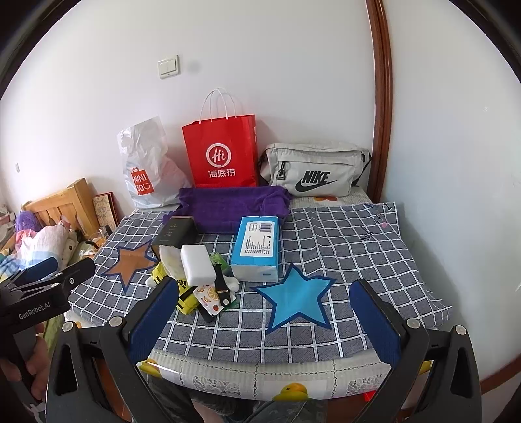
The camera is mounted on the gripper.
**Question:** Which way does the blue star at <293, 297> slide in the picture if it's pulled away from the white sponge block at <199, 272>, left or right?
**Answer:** right

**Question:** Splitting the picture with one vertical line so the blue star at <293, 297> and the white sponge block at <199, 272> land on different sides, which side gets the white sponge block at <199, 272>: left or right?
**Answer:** left

